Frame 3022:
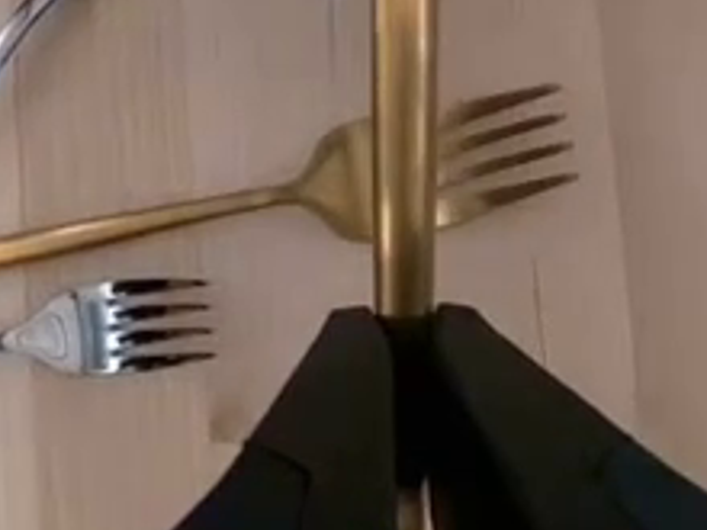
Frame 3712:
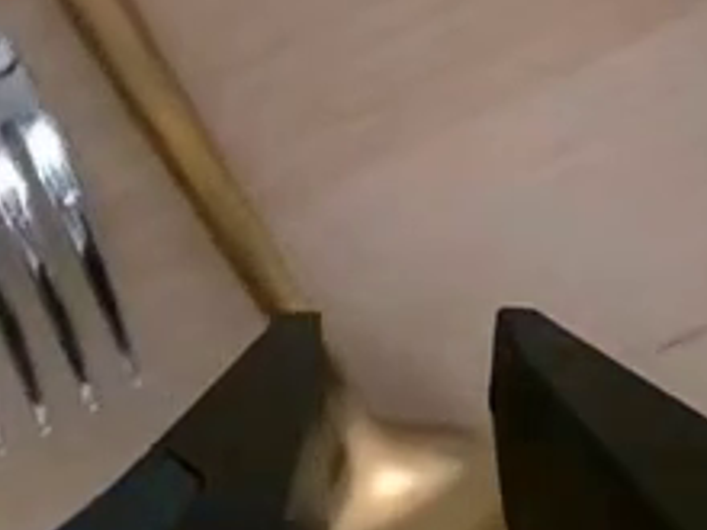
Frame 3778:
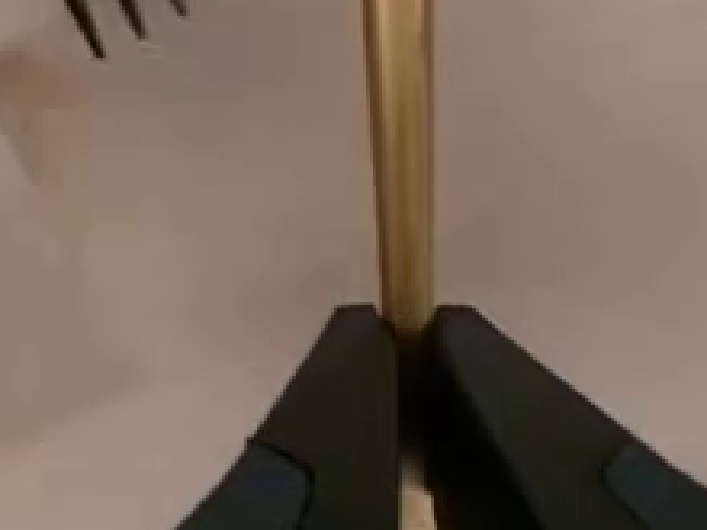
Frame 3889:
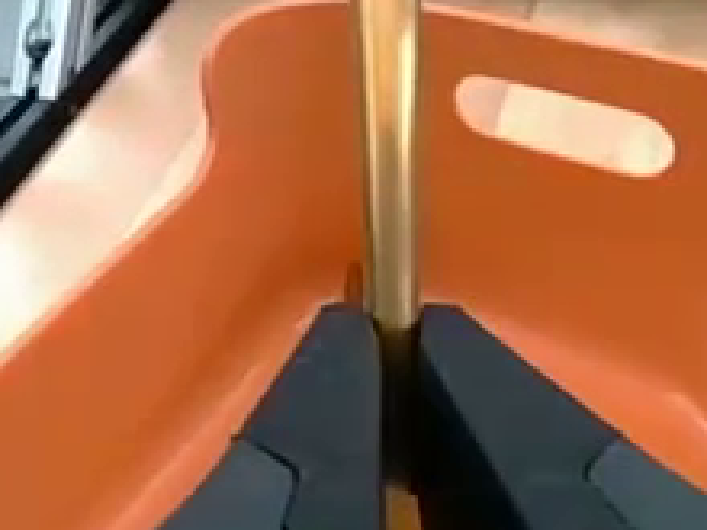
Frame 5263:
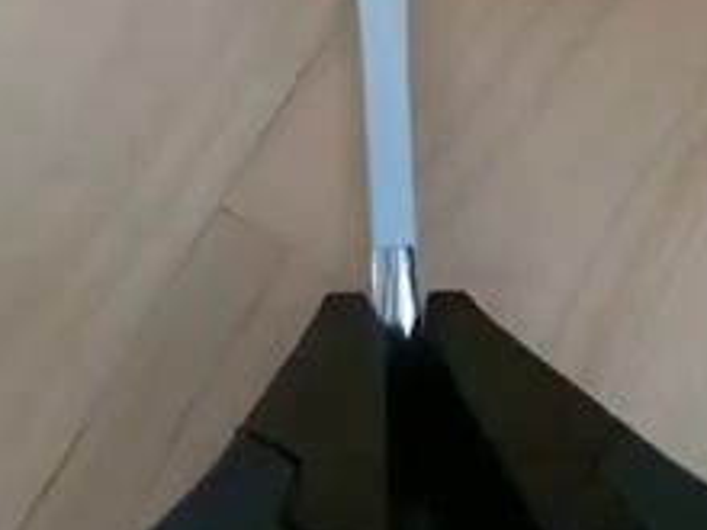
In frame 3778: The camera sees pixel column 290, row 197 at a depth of 13.7 centimeters.
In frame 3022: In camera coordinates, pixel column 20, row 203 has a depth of 25.4 centimeters.
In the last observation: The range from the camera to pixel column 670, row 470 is 7.3 centimeters.
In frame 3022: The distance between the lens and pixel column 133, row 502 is 24.7 centimeters.
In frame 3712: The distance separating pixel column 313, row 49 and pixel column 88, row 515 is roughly 7.6 centimeters.
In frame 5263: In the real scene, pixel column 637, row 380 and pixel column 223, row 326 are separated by 4.3 centimeters, point to point.
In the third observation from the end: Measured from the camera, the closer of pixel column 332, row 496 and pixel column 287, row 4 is pixel column 332, row 496.
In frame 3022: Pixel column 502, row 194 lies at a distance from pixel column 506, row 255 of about 1.3 centimeters.
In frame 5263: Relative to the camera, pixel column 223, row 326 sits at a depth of 11.0 centimeters.
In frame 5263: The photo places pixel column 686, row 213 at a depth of 11.3 centimeters.
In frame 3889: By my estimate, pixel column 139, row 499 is 22.6 centimeters from the camera.
